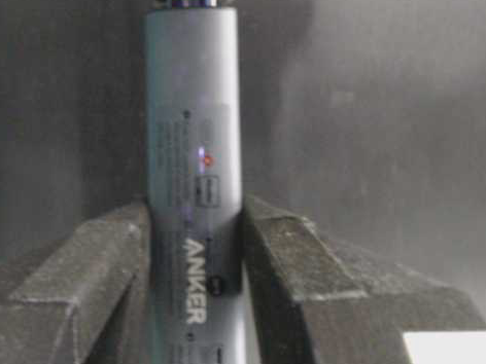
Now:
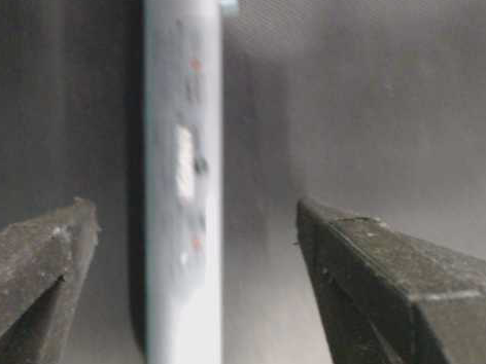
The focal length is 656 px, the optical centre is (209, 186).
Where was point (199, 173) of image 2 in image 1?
moved
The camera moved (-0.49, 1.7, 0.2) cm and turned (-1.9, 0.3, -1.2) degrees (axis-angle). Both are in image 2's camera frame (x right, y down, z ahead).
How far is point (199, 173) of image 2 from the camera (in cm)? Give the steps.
In image 1: it moved, so can't triangulate
Depth: about 18.8 cm
